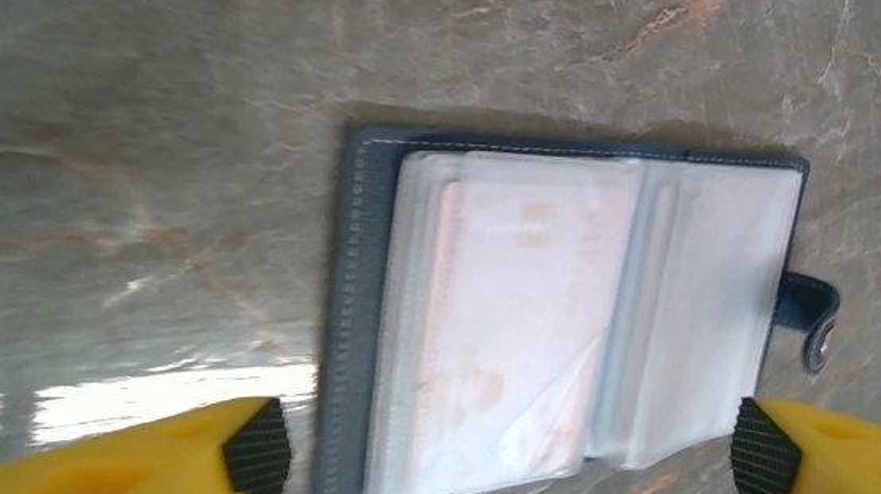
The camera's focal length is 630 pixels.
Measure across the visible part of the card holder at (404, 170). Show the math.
Real size ~ 9.8 cm
Opposite edges: (568, 471), (593, 142)
Size in pixels = sqrt((593 - 568)**2 + (471 - 142)**2) = 330 px
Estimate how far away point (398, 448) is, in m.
0.158
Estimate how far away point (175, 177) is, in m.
0.128
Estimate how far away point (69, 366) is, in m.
0.128
